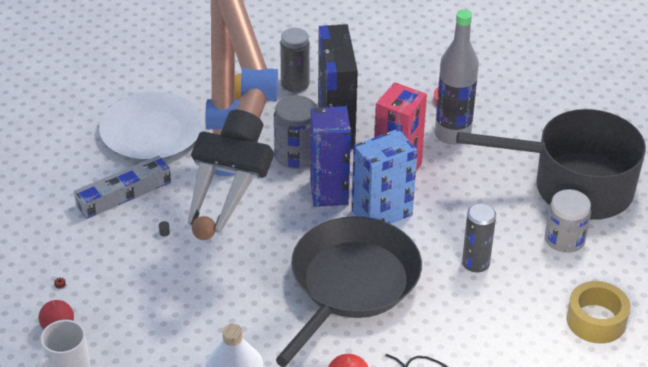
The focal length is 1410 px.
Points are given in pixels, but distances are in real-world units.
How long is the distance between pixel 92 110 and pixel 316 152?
0.569 meters

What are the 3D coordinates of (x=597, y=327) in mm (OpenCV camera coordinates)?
(480, 252, 2470)

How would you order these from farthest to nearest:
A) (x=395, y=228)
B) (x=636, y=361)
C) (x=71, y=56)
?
1. (x=71, y=56)
2. (x=395, y=228)
3. (x=636, y=361)

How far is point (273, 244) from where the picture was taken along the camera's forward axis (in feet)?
8.763

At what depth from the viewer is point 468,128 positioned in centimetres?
286.8

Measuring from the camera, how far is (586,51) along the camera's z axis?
10.227ft

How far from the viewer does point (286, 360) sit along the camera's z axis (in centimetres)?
237.0

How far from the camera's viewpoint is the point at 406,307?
100.63 inches

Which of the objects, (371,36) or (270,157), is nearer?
(270,157)

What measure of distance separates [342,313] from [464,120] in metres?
0.545

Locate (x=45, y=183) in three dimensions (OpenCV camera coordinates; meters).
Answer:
(-0.551, 0.001, 2.788)

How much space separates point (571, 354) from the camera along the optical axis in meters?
2.479

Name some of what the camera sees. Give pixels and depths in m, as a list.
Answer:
- box [338, 72]: 2.732 m
- pot [584, 154]: 2.861 m

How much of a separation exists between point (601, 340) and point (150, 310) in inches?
31.77

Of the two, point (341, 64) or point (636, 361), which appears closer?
point (636, 361)

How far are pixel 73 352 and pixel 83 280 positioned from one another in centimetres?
26.4

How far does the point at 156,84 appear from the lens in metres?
3.019

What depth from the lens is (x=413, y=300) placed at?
2569 mm
